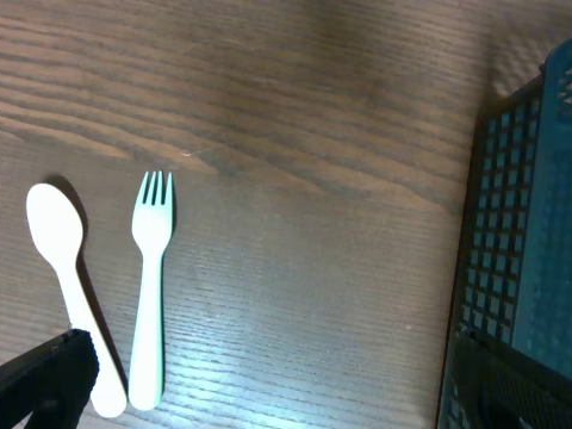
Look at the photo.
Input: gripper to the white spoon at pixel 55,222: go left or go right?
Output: Left, as far as I can tell.
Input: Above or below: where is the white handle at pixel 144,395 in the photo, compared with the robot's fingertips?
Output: In the photo, the white handle at pixel 144,395 is below the robot's fingertips.
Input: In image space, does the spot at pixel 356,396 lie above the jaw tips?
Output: No.
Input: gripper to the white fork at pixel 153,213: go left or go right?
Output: Left, as far as I can tell.
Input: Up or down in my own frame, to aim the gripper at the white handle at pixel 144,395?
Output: The gripper should go down.
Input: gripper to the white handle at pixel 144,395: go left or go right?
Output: Left, as far as I can tell.
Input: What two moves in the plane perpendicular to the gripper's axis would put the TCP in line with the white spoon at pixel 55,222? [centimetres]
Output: Move 14.1 cm left and 4.3 cm down.
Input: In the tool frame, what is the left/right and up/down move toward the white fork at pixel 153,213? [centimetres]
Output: The gripper should go 7.7 cm left and 3.8 cm down.
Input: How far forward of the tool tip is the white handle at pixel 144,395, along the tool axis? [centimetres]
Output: About 10.7 cm, forward only.
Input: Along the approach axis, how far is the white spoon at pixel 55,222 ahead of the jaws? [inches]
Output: 6.1 in or so.
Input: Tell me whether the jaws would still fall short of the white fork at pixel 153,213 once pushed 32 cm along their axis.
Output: no
